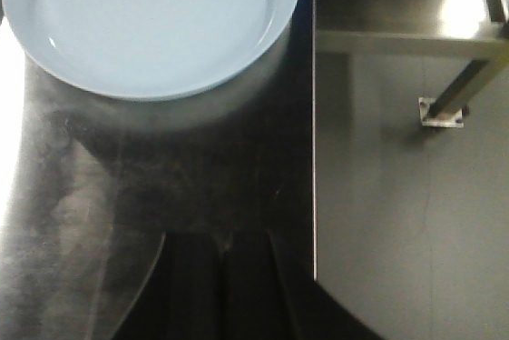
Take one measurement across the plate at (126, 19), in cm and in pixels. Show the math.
Actual size ≈ 17.3 cm
Endpoints: (8, 19), (289, 19)
Apparent size = 289 − 8 = 281 px
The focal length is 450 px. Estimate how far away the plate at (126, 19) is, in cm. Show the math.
Depth = focal length × actual size / apparent size = 450 × 17.3 / 281 = 27.7 cm
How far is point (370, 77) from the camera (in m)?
1.15
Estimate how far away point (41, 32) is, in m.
0.29
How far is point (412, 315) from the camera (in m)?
0.92
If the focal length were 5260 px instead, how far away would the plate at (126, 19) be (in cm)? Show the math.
Depth = focal length × actual size / apparent size = 5260 × 17.3 / 281 = 323.8 cm
